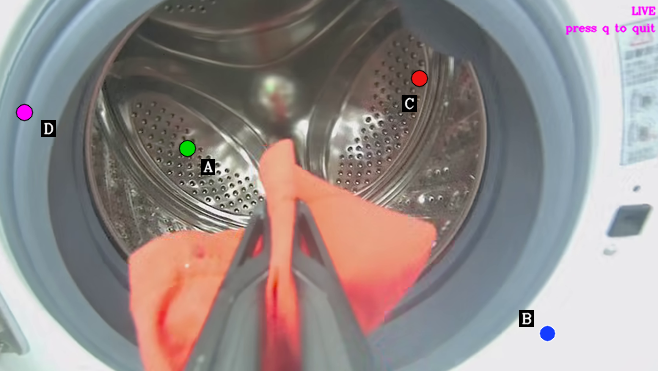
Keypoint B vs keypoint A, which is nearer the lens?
Measured from the camera, the closer of keypoint B and keypoint A is keypoint B.
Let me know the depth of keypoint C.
The camera is separated from keypoint C by 59.8 centimetres.
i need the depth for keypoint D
As far as I can tell, keypoint D is 15.7 centimetres from the camera.
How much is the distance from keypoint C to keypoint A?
In the real scene, keypoint C and keypoint A are separated by 39.7 centimetres, point to point.
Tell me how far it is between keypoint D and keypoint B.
In the real scene, keypoint D and keypoint B are separated by 36.5 centimetres, point to point.
